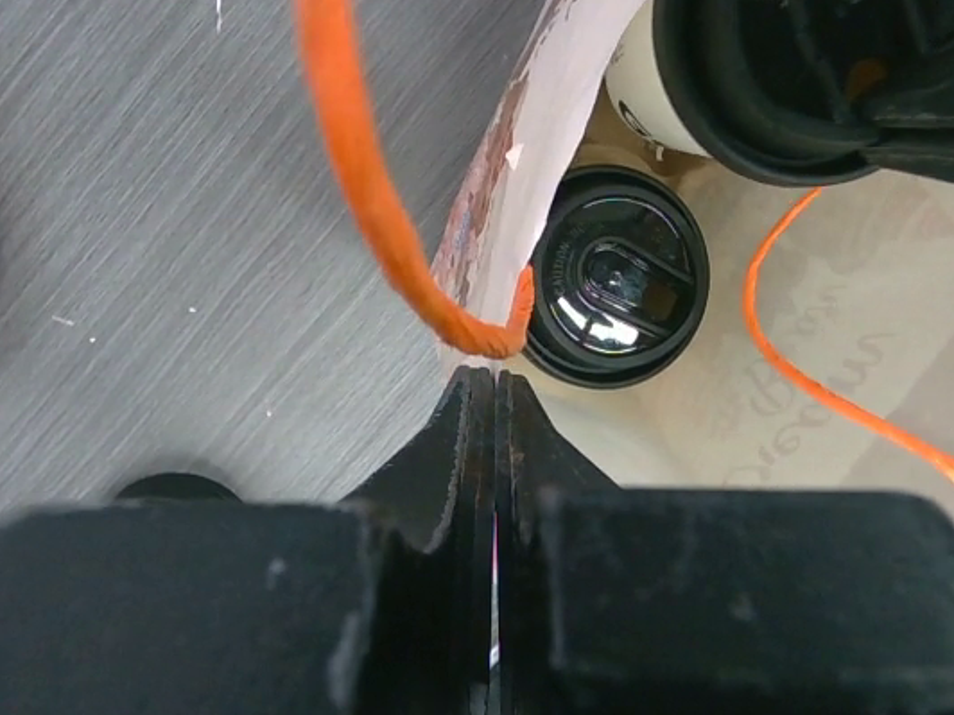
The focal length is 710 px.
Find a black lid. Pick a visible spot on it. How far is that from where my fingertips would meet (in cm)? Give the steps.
Where the fingertips would meet: pixel (491, 380), depth ~ 14.9 cm
Black lid: pixel (619, 255), depth ~ 27.1 cm
Ahead = object depth - fingertip depth = 27.1 - 14.9 = 12.2 cm
Right of the fingertips ~ 4.6 cm
Down from the fingertips ~ -3.3 cm
Distance = sqrt(ahead**2 + right**2 + down**2) = sqrt(12.2**2 + 4.6**2 + (-3.3)**2) = 13.4 cm
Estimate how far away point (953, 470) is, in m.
0.18
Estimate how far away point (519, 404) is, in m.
0.12
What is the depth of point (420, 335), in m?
0.41
